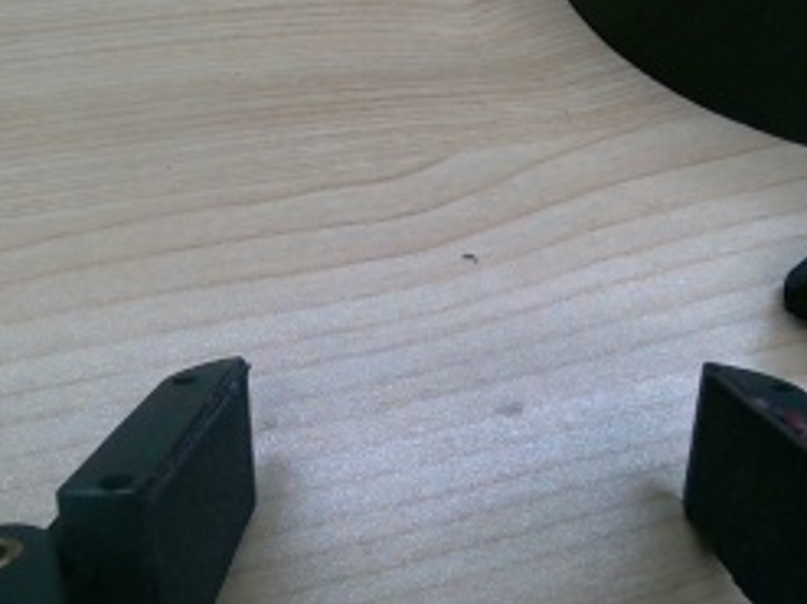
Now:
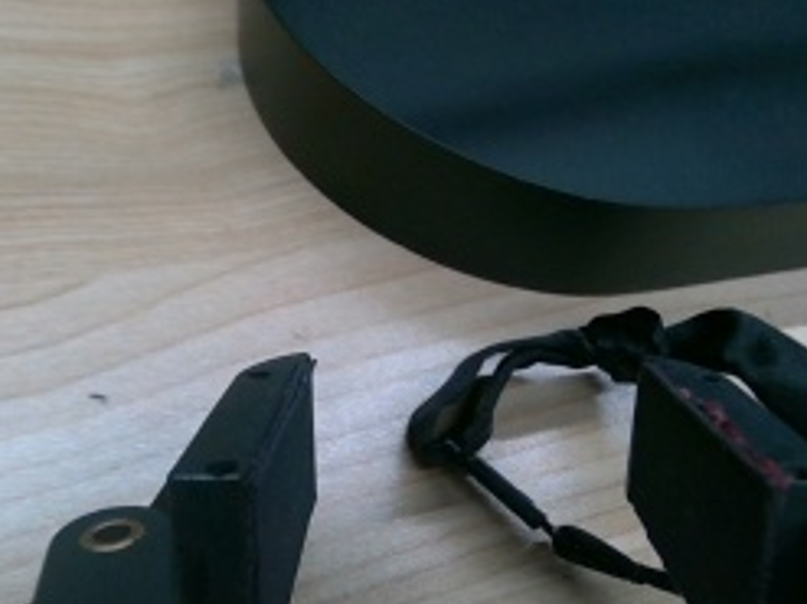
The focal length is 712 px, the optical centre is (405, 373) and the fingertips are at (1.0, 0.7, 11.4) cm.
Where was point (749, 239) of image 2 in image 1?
out of view
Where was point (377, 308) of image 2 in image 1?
[728, 181]
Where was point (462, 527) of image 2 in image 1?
out of view
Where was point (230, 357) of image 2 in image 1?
[588, 224]
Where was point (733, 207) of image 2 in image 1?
out of view
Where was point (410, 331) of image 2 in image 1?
[768, 201]
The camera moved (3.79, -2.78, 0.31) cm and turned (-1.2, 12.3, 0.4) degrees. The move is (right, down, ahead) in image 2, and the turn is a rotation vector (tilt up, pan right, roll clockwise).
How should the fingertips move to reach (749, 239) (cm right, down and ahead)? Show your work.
Same point in image 1: out of view, so can't triangulate
Estimated depth ≈ 15.0 cm
Right of the camera = (x - centre x) × depth / focal length = (749 - 405) × 15.0 / 712 = 7.2 cm
Down from the camera = (y - centre y) × depth / focal length = (239 - 373) × 15.0 / 712 = -2.8 cm
Offset = (right, down, depth) - fingertips = (7.2, -2.8, 15.0) - (1.0, 0.7, 11.4) = (6.2, -3.5, 3.6) cm
Between the fingers? no
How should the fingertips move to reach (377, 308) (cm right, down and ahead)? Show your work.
Same point in image 1: (728, 181)
Lens distortion: small
Corrected for the turn = (728, 181) rotated by (1.2, -12.3, -0.4) degrees = (558, 177)
Parallax in x = 558 - 377 = 181 px
Pixels from centre = 558 - 405 = 153 px
Depth = (focal length × move right - pixels from centre × move ahead) / parallax = (712 × 3.79 - 153 × 0.31) / 181 = (2698.48 - 47.43) / 181 = 2651.05 / 181 = 14.6 cm
Right of the camera = (x - centre x) × depth / focal length = (377 - 405) × 14.6 / 712 = -0.6 cm
Down from the camera = (y - centre y) × depth / focal length = (308 - 373) × 14.6 / 712 = -1.3 cm
Offset = (right, down, depth) - fingertips = (-0.6, -1.3, 14.6) - (1.0, 0.7, 11.4) = (-1.6, -2.0, 3.2) cm
Between the fingers? no
